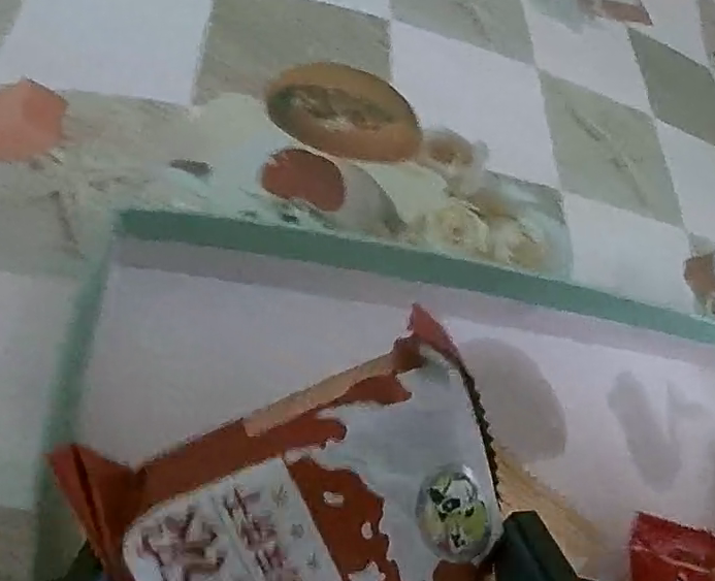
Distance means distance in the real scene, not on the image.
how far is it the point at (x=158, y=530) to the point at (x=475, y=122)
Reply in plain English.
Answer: Roughly 0.184 m.
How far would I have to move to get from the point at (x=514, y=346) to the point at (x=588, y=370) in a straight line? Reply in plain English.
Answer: 0.031 m or so.
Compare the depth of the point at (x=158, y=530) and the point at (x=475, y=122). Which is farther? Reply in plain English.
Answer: The farther one is the point at (x=475, y=122).
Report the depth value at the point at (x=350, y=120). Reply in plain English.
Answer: I'd estimate 0.207 m.
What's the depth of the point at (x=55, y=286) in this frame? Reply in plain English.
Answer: 0.156 m from the camera.
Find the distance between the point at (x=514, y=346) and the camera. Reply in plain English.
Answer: Roughly 0.194 m from the viewpoint.
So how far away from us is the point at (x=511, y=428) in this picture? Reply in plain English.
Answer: Roughly 0.184 m from the viewpoint.
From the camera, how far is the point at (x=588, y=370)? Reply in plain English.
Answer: I'd estimate 0.202 m.
